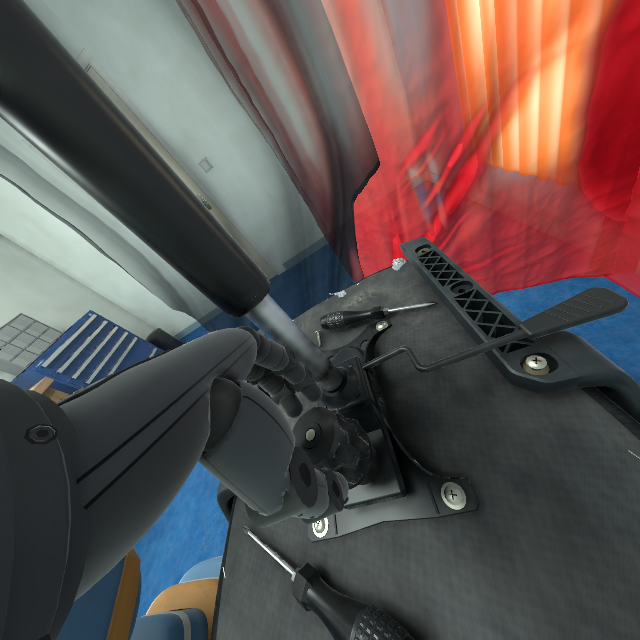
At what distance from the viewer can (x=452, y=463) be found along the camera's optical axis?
19.8 centimetres

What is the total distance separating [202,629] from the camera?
0.412 m

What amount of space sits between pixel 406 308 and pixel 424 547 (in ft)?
0.800

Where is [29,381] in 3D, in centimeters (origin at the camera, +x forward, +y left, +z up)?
(168.2, 213.8, -45.3)

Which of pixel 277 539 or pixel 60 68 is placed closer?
pixel 60 68

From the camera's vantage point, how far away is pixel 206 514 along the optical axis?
4.028ft

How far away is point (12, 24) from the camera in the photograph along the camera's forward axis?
0.087 metres

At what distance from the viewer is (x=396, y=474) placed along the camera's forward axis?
196 mm

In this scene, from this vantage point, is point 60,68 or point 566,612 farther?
point 566,612

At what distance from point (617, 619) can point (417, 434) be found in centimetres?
13.0

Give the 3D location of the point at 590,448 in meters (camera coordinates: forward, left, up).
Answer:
(0.162, -0.192, -0.091)

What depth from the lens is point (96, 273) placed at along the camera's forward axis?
2.519 m

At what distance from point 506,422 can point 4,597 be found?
26.5cm

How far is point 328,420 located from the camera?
0.164m

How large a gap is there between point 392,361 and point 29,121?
0.320 m

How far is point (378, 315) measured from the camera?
0.336 meters

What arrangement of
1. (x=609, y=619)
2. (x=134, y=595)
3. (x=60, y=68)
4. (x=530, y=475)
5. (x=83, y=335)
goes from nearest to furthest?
(x=60, y=68)
(x=609, y=619)
(x=530, y=475)
(x=134, y=595)
(x=83, y=335)

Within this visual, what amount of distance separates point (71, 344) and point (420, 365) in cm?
271.2

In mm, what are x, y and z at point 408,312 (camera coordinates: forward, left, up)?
(326, -126, 11)

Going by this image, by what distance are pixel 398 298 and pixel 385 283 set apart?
4.9 cm

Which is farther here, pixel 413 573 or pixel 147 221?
pixel 413 573

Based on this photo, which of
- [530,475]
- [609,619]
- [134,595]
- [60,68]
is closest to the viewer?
[60,68]

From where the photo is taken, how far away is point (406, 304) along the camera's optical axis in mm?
336
